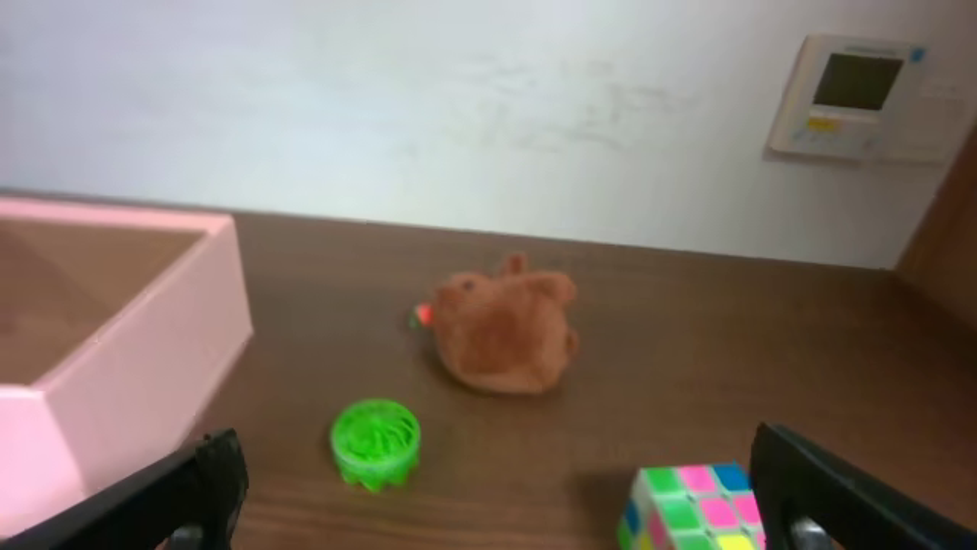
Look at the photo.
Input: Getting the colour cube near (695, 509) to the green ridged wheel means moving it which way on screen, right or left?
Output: left
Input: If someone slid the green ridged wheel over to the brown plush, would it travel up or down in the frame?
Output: up
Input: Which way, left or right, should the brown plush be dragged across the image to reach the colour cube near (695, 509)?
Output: right
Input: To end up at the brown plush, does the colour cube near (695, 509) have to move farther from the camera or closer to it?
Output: farther
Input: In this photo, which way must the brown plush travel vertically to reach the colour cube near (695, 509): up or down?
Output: down
